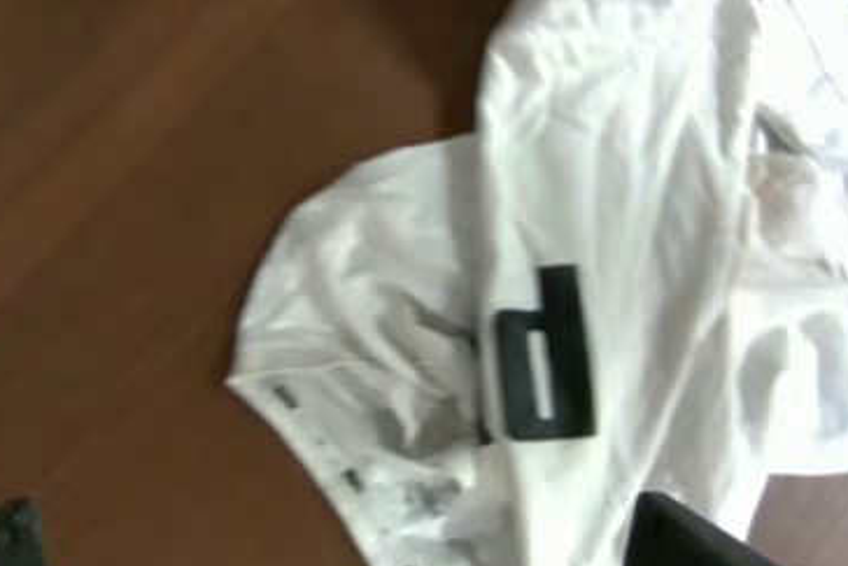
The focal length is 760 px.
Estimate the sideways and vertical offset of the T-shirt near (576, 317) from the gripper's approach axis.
right 117 mm, down 116 mm

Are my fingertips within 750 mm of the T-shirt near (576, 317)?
yes

